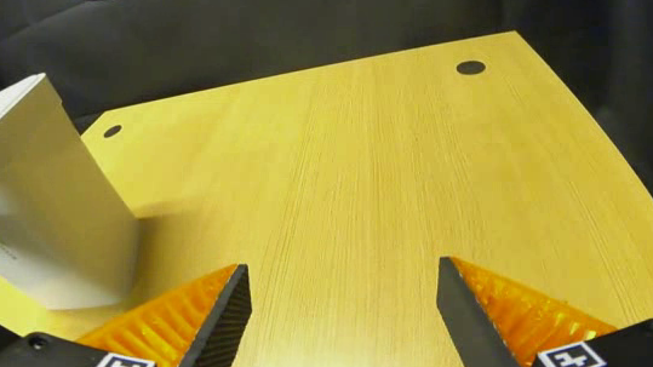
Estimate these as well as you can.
the spot at pixel (364, 105) → the wooden table at (360, 204) length: 24.9 cm
the spot at pixel (555, 217) → the spot at pixel (139, 196) length: 56.8 cm
the spot at pixel (39, 304) → the spot at pixel (82, 302) length: 10.5 cm
the spot at pixel (324, 153) → the spot at pixel (52, 56) length: 91.1 cm
